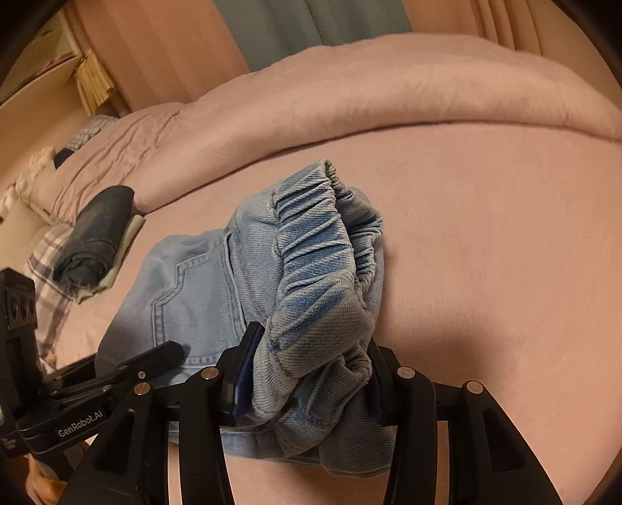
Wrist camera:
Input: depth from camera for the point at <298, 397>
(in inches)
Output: 3.3 in
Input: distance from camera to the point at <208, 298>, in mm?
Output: 188 mm
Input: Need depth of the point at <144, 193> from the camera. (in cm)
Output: 40.9 cm
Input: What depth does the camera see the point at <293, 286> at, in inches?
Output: 3.5 in
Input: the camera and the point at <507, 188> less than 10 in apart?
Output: Yes
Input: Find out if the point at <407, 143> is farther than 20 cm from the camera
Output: Yes
